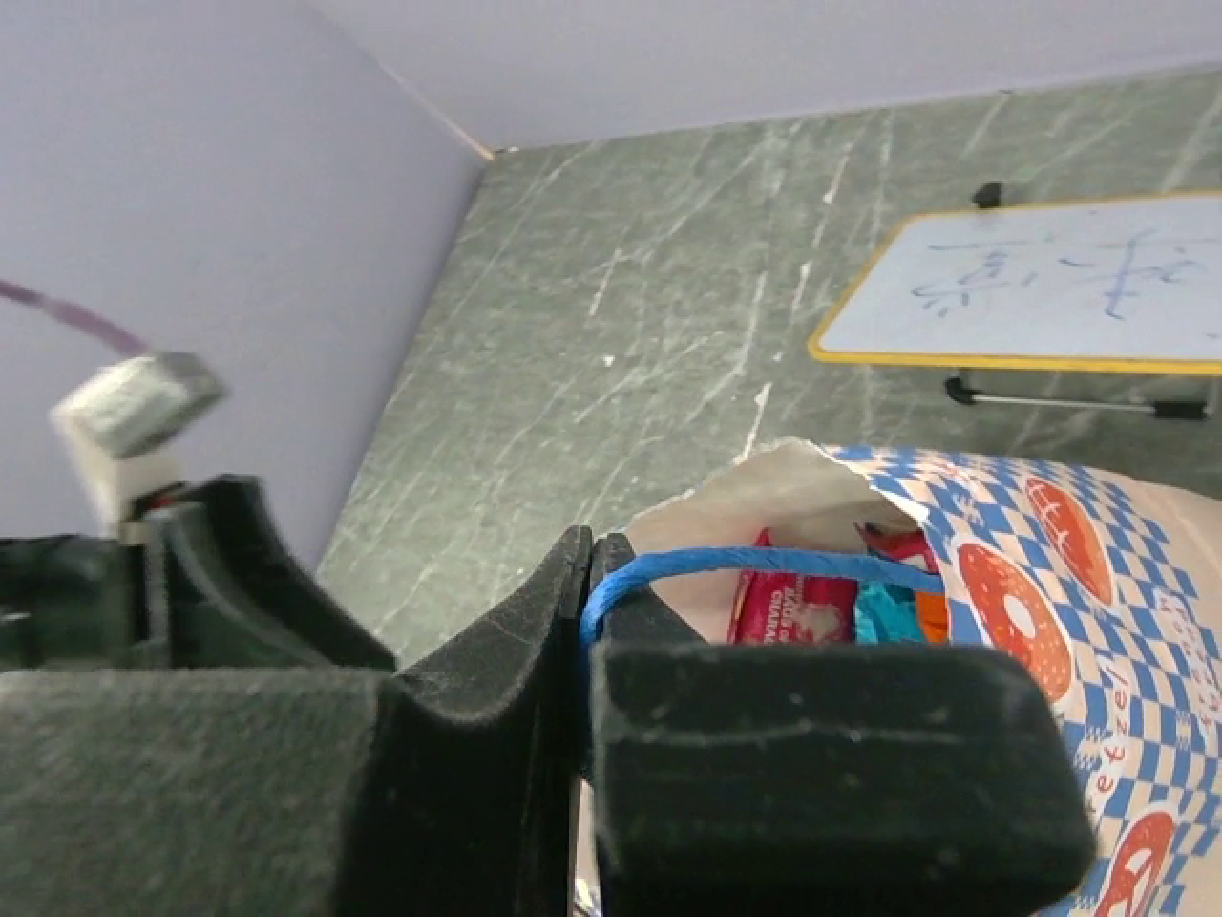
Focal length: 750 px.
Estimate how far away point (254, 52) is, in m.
0.78
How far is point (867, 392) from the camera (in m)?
0.58
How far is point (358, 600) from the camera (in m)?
0.83
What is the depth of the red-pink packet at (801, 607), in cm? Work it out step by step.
True size ≈ 6.9 cm
Edge pixels: (734, 607), (852, 607)
Apparent size = 852 − 734 = 118 px
Depth = focal length × true size ÷ apparent size = 750 × 6.9 ÷ 118 = 43.9 cm
